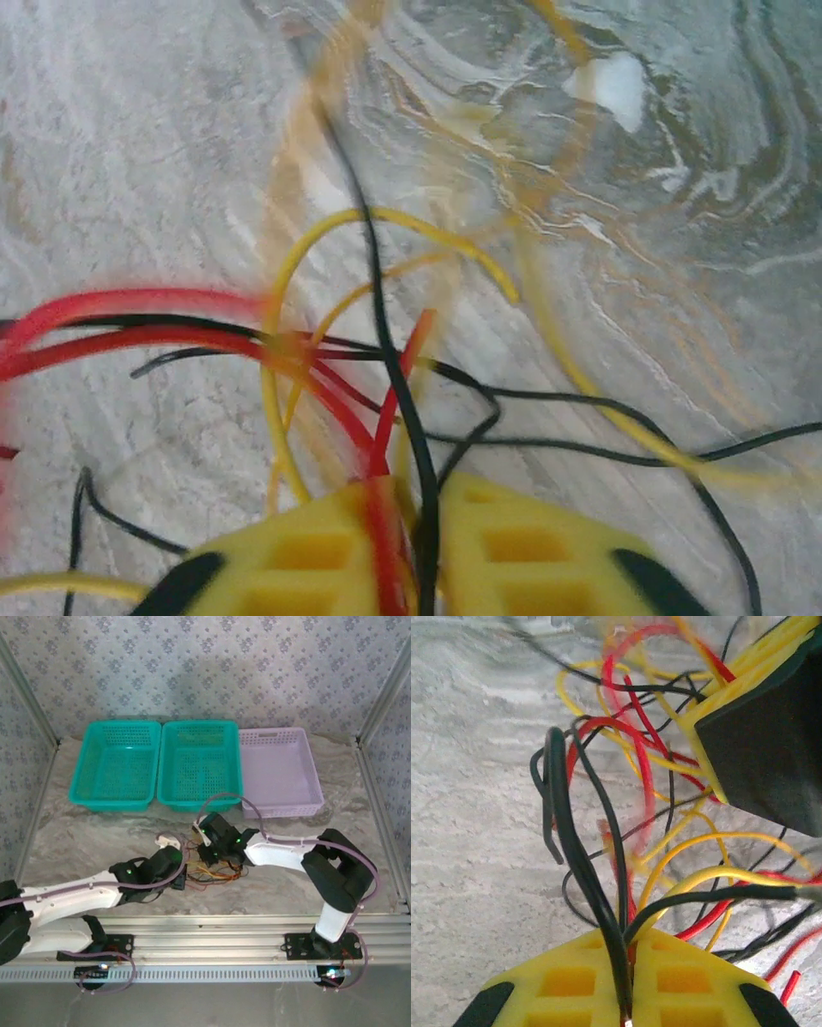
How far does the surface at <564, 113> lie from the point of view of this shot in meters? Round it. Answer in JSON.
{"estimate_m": 0.13}
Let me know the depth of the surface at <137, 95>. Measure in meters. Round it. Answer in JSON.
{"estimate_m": 0.14}
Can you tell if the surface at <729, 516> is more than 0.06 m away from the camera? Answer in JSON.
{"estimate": true}
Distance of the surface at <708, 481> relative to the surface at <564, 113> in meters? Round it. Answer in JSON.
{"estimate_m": 0.09}
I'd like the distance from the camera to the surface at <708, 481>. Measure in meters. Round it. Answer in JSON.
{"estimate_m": 0.11}
